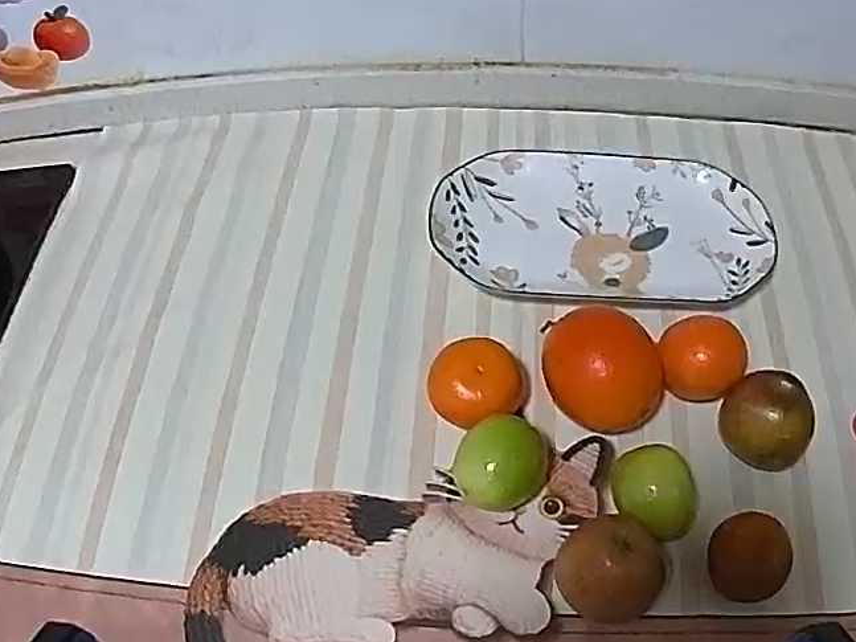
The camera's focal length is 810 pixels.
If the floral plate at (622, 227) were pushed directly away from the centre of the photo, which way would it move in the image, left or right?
right
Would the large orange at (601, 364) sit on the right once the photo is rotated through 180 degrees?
no
